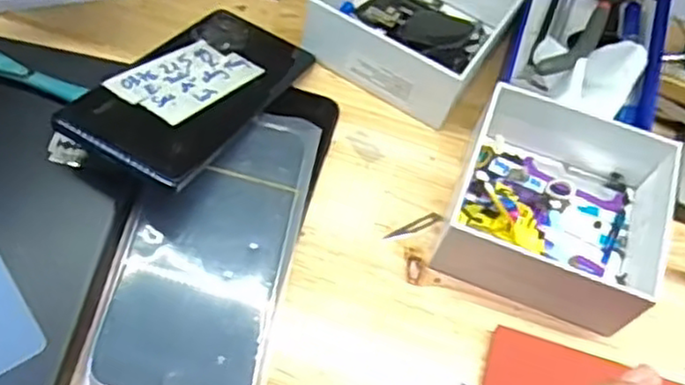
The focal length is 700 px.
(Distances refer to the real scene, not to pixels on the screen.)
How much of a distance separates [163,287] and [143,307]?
1.4cm

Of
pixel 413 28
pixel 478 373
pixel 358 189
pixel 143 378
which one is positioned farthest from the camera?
pixel 413 28

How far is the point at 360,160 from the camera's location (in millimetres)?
411

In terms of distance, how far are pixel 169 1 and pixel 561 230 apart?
28.1 cm

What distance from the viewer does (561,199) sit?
411 mm

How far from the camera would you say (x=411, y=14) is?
46.6cm

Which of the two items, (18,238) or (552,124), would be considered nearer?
(18,238)

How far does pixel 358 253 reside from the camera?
1.245 feet

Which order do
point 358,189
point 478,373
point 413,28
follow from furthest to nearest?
point 413,28, point 358,189, point 478,373

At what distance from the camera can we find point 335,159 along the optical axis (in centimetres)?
40.6

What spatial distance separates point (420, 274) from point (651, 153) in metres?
0.148

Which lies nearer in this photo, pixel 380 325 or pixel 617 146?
pixel 380 325

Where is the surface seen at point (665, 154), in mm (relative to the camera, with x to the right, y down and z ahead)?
(177, -20, 407)

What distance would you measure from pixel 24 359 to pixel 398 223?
0.675ft

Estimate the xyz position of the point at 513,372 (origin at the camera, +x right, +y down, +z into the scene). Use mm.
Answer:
(85, 90, 355)

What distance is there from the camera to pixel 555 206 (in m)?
0.409

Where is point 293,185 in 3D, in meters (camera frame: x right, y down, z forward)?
(-0.027, -0.004, 0.376)

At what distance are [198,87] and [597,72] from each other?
231mm

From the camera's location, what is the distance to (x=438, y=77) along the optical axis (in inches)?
15.95

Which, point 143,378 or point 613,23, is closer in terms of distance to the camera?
point 143,378

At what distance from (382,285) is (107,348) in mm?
144

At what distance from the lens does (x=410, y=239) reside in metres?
0.390

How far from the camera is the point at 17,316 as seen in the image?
30.7 centimetres
